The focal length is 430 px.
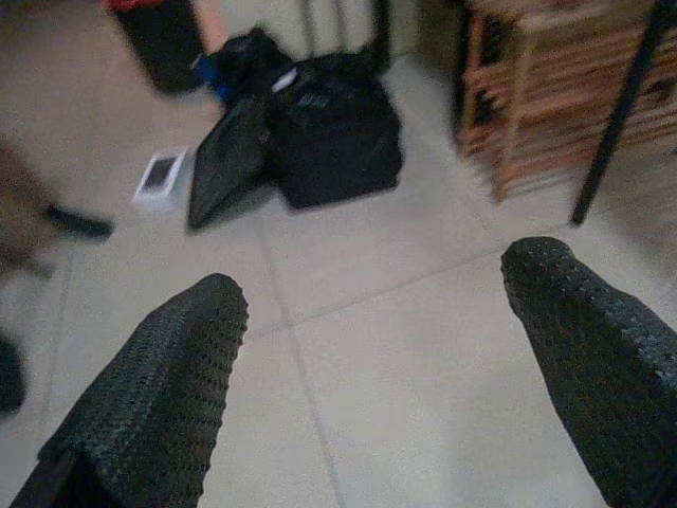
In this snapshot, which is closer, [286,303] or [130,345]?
[130,345]

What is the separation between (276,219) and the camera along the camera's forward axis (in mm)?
1098

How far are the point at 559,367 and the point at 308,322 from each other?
84.3 centimetres

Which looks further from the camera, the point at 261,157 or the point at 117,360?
the point at 261,157

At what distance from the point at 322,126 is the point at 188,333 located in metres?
1.02

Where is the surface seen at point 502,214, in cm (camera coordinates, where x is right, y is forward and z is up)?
(37.9, 101.4, 9.1)

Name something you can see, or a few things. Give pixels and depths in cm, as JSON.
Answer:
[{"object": "black bag", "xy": [332, 131], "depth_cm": 96.2}, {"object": "small white box", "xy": [161, 175], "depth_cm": 122.6}]

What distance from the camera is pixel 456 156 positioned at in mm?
1170

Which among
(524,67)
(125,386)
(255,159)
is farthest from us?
(255,159)

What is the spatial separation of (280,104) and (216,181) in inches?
10.50

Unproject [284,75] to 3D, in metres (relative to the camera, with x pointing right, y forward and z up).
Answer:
(-0.160, 1.189, 0.490)

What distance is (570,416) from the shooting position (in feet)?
0.24

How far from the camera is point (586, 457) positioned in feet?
0.23

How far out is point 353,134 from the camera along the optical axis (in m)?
0.97

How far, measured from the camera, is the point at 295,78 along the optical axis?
3.914ft

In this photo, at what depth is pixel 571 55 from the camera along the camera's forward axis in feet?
3.23

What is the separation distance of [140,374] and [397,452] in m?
0.75

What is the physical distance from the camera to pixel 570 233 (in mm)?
958
